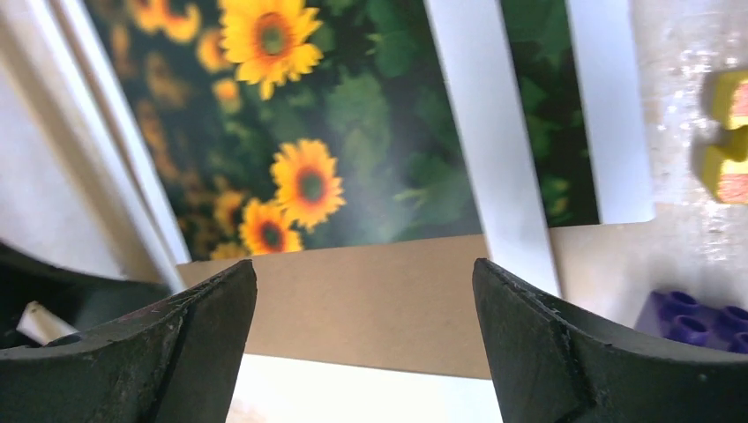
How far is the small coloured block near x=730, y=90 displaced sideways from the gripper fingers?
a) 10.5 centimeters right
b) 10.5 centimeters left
a
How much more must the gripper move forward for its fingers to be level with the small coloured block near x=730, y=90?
1.5 centimeters
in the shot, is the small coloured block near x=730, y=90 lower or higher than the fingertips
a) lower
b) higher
b
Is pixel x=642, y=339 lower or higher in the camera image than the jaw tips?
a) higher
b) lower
b
